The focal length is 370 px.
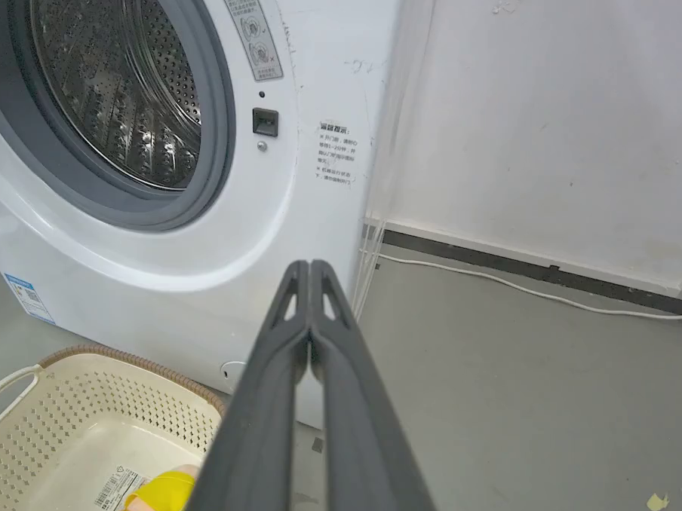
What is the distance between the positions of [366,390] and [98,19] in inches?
24.27

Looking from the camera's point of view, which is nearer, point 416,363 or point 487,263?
point 416,363

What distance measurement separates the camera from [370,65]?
0.24 m

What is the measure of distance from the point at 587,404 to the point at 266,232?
2.203 ft

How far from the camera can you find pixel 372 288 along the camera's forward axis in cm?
86.2

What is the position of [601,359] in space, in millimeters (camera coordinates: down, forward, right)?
(205, 773, 511)

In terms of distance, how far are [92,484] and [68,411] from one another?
0.365ft

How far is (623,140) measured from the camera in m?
0.71

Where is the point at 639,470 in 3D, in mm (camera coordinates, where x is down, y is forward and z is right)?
(339, 610, 468)

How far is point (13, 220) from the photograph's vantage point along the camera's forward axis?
0.47 metres

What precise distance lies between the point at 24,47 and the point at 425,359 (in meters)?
0.79

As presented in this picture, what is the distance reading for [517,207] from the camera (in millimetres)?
836

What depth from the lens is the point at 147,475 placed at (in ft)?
1.64

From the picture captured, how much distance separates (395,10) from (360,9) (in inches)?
0.84

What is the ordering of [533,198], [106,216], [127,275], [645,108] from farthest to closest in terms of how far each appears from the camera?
[533,198] → [645,108] → [127,275] → [106,216]

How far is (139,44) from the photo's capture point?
20.04 inches

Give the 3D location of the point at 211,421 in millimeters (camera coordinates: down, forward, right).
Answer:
(223, 477, -173)

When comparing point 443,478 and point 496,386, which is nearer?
point 443,478

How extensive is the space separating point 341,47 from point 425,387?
603mm

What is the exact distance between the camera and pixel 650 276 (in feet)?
2.79

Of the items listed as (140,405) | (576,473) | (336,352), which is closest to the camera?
(336,352)

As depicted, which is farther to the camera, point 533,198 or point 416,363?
point 533,198

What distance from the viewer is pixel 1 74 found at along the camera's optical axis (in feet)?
1.23
